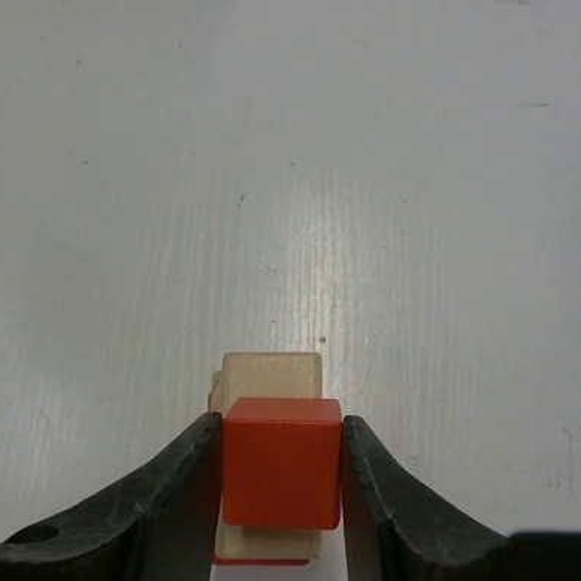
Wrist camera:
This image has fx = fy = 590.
Input: Tell me the gap between the fingertips and the cube at <283, 441>. Give it in meters. Leave out the unit.
Output: 0.005
